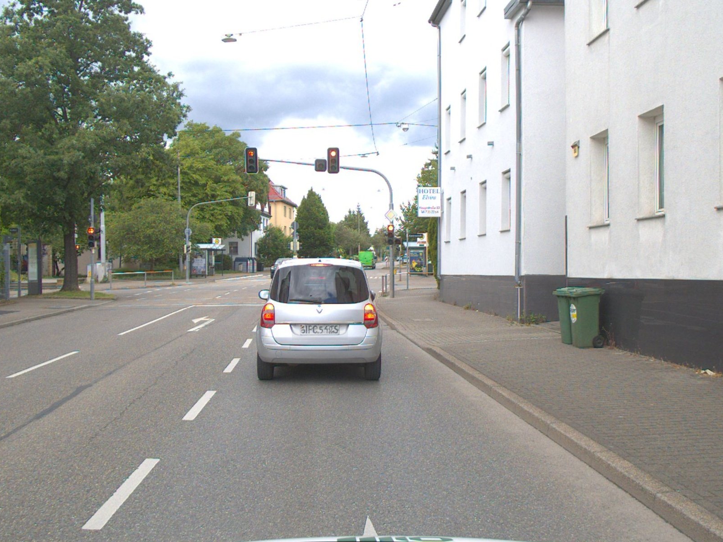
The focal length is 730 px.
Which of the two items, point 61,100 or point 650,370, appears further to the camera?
point 61,100

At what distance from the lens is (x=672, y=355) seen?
33.1 feet

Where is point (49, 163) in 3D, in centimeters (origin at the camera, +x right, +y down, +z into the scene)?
(-1274, -419, 2964)

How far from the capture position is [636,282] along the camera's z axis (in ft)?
36.3

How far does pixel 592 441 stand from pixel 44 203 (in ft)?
107

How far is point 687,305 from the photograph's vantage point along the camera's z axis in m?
9.64

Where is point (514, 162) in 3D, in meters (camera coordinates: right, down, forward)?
(3.68, -2.47, 17.52)

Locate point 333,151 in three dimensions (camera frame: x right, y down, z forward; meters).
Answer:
(-1.17, -4.80, 30.67)

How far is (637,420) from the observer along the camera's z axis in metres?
6.59

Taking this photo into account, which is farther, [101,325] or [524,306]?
[101,325]

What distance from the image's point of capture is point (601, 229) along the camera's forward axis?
1233 centimetres

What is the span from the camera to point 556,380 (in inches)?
349

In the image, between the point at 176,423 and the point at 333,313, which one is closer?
the point at 176,423

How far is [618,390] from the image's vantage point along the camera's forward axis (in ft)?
26.4

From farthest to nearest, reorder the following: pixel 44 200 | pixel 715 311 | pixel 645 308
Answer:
1. pixel 44 200
2. pixel 645 308
3. pixel 715 311

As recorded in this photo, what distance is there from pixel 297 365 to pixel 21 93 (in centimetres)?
2607

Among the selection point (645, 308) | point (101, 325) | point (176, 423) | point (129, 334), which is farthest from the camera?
point (101, 325)

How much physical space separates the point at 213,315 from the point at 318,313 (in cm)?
1259

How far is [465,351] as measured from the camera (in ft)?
39.1

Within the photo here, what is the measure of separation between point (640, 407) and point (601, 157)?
6.56m

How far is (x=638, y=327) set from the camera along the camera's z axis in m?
11.1

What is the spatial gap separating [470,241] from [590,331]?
1017 cm

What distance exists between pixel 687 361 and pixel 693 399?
236 centimetres
